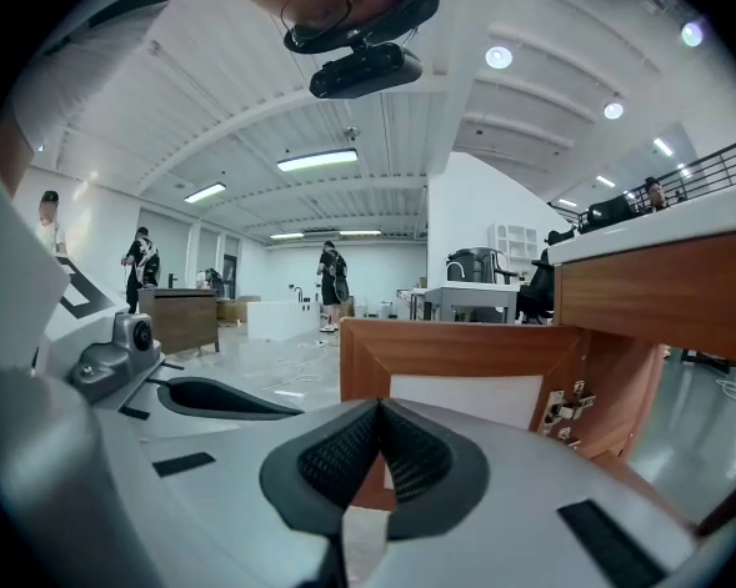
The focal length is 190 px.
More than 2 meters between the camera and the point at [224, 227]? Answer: Yes.
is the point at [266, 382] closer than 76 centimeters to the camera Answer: No.
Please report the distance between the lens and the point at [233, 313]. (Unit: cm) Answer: 439.5 centimeters.
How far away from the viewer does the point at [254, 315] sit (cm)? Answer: 296.9 centimeters.
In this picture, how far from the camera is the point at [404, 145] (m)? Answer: 2.452 meters.
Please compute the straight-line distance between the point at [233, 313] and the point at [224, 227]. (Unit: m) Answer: 2.923 meters.
